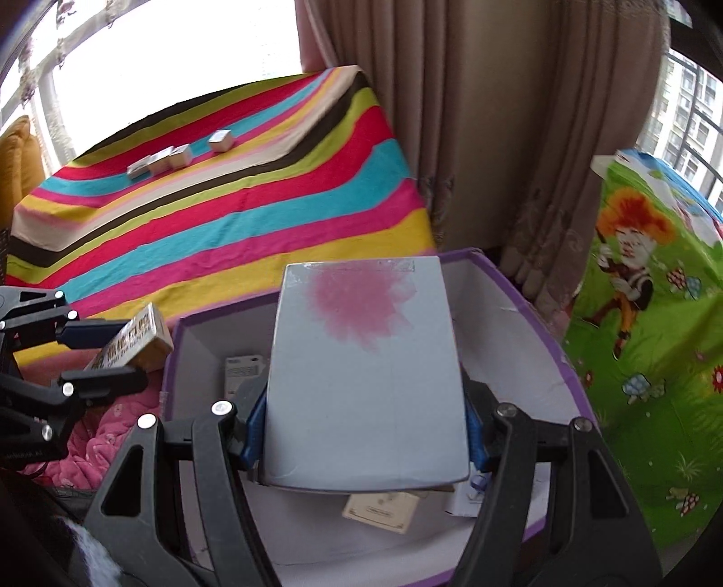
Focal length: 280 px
**Quick check: width of the pink blotch?**
The pink blotch has a width of 0.040 m.

**Looking at this photo, what's the depth of the cream carton?**
Measured from the camera, the cream carton is 0.143 m away.

**Work out whether the pink blotch or the striped blanket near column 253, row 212 is the more distant one.**
Looking at the pink blotch and the striped blanket, the one further back is the striped blanket.

